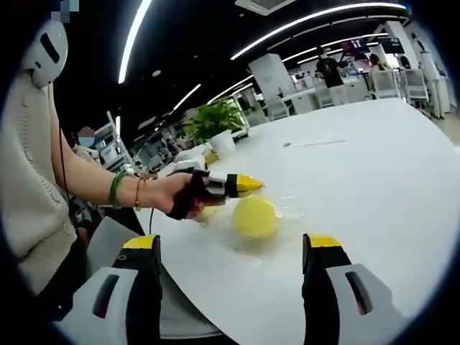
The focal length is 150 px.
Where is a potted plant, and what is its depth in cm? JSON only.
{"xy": [214, 121], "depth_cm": 83.9}
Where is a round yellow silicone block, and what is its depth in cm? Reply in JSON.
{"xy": [254, 226], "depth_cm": 22.9}
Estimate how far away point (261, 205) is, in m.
0.24
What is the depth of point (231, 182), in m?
0.28
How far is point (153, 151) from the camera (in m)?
5.13
